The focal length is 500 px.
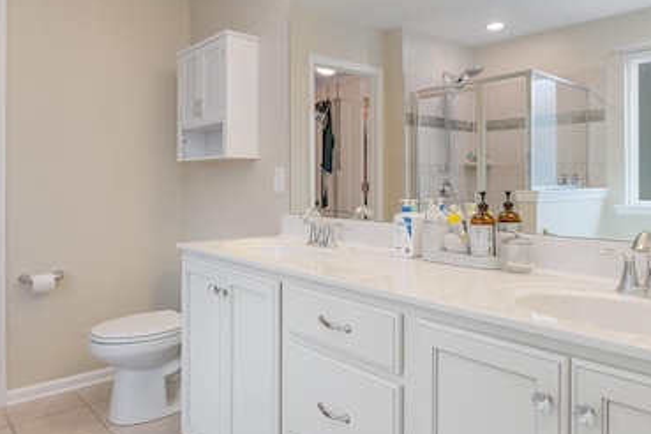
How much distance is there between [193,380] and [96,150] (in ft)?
4.88

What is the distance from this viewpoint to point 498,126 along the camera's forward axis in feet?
5.46

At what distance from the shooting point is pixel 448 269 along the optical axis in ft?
5.26

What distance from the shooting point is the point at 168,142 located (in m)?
3.04

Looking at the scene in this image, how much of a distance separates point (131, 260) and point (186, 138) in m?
0.79

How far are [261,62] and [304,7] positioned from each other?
1.26ft

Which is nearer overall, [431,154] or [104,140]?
[431,154]

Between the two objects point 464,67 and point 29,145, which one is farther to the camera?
point 29,145

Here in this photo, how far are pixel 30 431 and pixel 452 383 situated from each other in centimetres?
207

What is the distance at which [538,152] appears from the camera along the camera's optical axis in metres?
1.59

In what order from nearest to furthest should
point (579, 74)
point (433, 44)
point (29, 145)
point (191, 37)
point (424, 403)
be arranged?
1. point (424, 403)
2. point (579, 74)
3. point (433, 44)
4. point (29, 145)
5. point (191, 37)

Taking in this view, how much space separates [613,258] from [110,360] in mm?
2027

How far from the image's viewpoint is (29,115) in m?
2.50

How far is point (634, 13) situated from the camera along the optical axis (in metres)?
1.34

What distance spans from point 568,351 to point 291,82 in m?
1.77

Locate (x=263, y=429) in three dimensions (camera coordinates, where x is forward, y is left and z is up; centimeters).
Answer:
(164, 20, -68)

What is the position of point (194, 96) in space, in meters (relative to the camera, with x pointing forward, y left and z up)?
(2.70, 0.73, 0.67)

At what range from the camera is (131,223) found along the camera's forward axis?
9.60 feet

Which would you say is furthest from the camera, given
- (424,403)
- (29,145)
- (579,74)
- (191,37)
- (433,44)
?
(191,37)

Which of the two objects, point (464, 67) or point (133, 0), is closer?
point (464, 67)

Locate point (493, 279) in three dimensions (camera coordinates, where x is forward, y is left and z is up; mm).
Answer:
(1421, -462, -169)

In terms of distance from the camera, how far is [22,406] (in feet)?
8.24

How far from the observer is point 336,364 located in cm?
139
